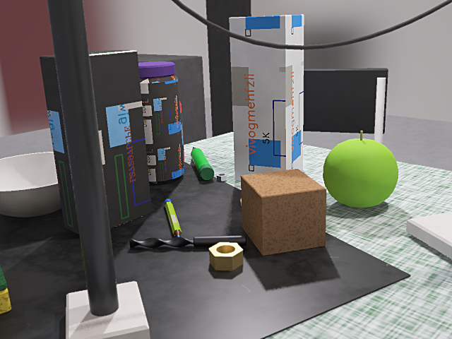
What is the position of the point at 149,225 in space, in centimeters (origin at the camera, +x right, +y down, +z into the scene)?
(-8.0, 5.8, 51.2)

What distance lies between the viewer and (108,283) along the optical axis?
1.070 ft

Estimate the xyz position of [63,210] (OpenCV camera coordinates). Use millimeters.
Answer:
(-167, 43, 506)

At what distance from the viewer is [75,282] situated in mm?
405

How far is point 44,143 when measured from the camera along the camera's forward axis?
178.20 inches

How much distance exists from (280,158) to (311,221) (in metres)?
0.181

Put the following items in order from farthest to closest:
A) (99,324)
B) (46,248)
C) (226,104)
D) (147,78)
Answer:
1. (226,104)
2. (147,78)
3. (46,248)
4. (99,324)

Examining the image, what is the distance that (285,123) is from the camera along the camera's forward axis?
1.947 ft

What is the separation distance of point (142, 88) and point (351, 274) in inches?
13.30

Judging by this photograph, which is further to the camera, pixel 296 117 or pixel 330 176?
pixel 296 117

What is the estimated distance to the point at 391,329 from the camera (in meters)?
0.331

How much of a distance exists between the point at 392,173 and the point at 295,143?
0.522 ft

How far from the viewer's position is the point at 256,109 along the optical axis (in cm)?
60.4

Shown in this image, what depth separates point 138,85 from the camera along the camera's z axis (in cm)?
50.1

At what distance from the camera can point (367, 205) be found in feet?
1.708

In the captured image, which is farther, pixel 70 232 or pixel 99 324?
pixel 70 232

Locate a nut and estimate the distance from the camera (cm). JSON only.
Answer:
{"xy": [226, 256], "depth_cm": 41.0}

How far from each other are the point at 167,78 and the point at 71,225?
8.59 inches
